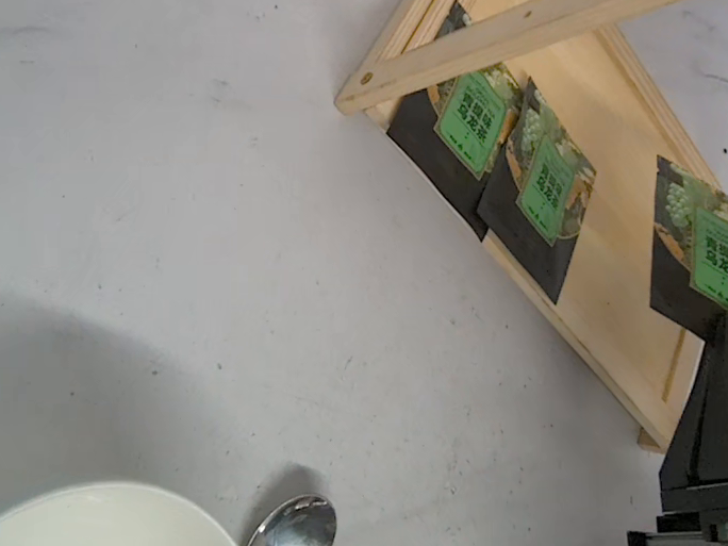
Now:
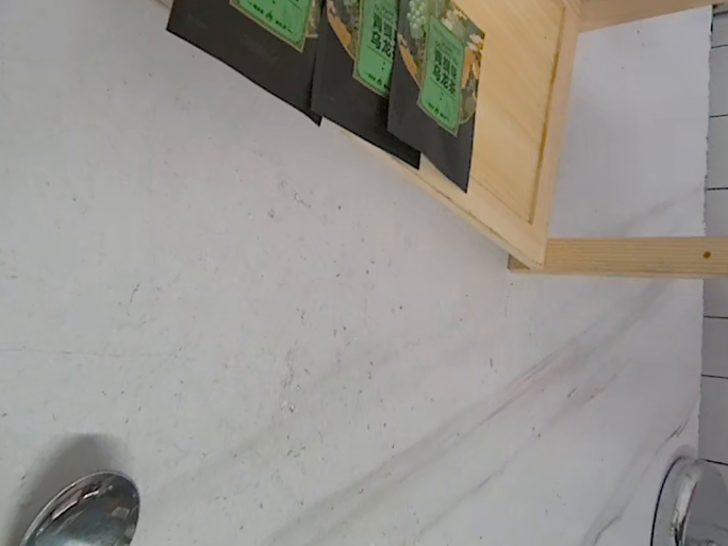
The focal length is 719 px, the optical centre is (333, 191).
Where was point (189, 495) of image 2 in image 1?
[368, 540]
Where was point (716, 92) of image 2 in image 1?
out of view
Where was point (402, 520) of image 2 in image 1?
out of view
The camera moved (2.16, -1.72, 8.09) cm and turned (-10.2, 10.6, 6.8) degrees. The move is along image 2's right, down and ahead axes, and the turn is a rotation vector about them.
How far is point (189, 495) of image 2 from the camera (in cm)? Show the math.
Match in image 1: (368, 540)
Lens distortion: small, but non-square pixels can throw off triangulation
Estimated depth ≈ 27.6 cm
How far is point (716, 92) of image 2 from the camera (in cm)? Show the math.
Match in image 1: out of view, so can't triangulate
Estimated depth ≈ 80.5 cm
